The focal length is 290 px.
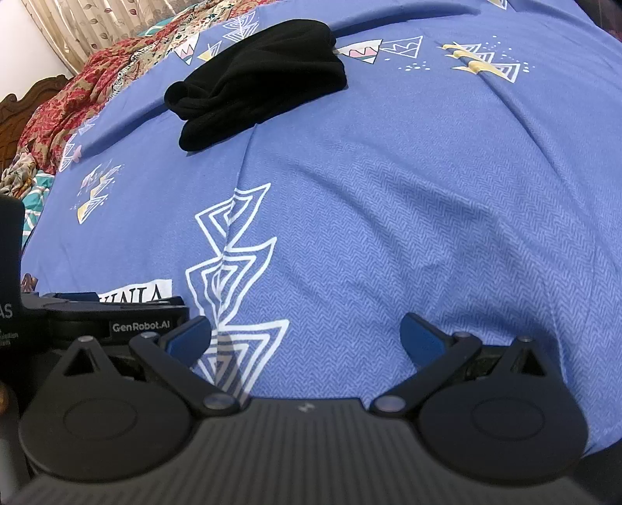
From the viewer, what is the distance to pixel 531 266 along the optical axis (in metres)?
0.098

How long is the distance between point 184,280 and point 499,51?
41.9cm

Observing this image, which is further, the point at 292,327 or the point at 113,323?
the point at 292,327

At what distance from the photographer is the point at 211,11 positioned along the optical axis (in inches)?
22.73

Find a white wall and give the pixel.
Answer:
[23, 58]

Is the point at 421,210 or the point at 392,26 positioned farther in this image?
the point at 392,26

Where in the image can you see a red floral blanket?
(66,104)

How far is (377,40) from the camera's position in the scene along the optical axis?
337mm

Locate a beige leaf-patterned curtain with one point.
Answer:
(93, 27)

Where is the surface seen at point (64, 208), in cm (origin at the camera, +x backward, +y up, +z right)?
(-45.5, 8.8, -50.3)

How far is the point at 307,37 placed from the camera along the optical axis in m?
0.270

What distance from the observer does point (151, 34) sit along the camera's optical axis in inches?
34.05

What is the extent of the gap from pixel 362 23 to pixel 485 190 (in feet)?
1.364

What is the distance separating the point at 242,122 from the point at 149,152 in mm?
201

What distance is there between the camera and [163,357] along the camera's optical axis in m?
0.071

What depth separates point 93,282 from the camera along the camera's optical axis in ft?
0.855

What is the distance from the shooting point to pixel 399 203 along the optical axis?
0.158 metres

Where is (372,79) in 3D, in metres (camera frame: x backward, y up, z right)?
(-0.269, 0.184, 0.073)

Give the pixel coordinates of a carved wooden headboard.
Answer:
(23,104)

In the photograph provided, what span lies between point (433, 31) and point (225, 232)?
41.1cm

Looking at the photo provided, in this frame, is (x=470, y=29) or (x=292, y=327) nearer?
(x=292, y=327)
